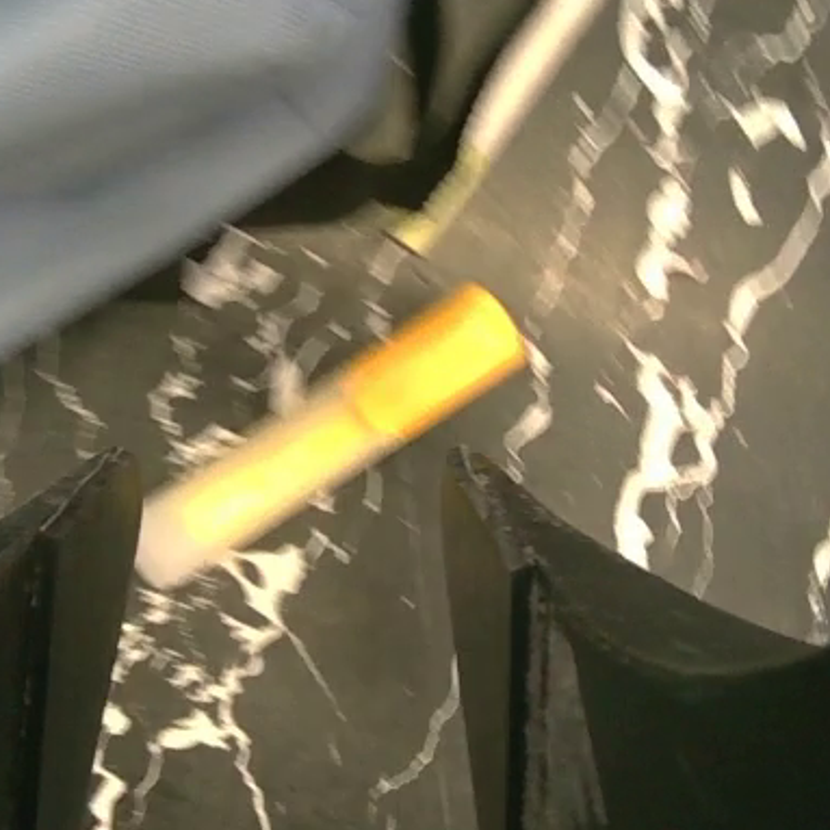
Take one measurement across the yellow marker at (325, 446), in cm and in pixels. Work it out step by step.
Actual size ≈ 2.2 cm
Edges: (299, 407), (346, 477)
Size in the image = √((346 - 299)² + (477 - 407)²) = 84 px
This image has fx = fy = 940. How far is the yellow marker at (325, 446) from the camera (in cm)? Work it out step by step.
Depth = focal length · actual size / size in the image = 940 · 2.2 / 84 = 24.6 cm
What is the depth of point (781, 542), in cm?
25.4
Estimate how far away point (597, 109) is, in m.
0.25
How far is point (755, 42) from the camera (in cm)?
24.4
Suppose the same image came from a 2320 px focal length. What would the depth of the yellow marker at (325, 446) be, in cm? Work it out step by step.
Depth = focal length · actual size / size in the image = 2320 · 2.2 / 84 = 60.8 cm
